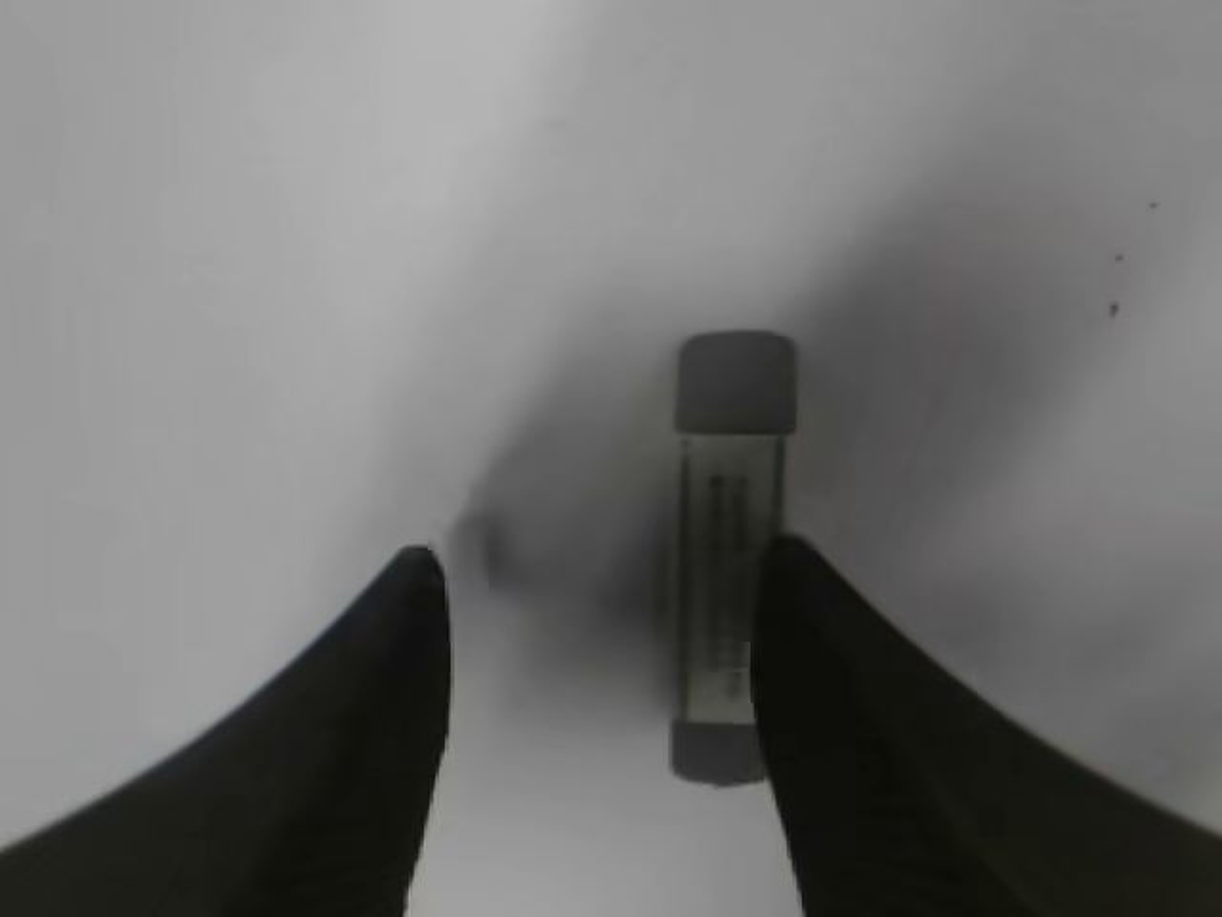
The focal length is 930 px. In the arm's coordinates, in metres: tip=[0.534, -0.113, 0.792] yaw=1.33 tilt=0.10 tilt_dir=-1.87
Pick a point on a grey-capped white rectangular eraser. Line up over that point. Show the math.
Grey-capped white rectangular eraser: at (730, 556)
Spot straight below the gripper: (606, 614)
Offset right in the picture ≈ 0.016 m
Offset up in the picture ≈ 0.010 m
Picture right, in the arm's axes = (cos(yaw), sin(yaw)) = (cos(1.33), sin(1.33)) = (0.238, 0.971)
Picture up, in the arm's axes = (-sin(yaw), cos(yaw)) = (-0.971, 0.238)
Move = offset right × picture right + offset up × picture up = 0.016 × (0.238, 0.971) + 0.010 × (-0.971, 0.238) = (-0.006, 0.018) m
Target = tip + move = (0.534, -0.113) + (-0.006, 0.018) = (0.528, -0.095) m
Length of the move = √((-0.006)² + 0.018²) = 0.019 m
Lined up before moving (within 0.02 m)? 0.019 < 0.02, so yes
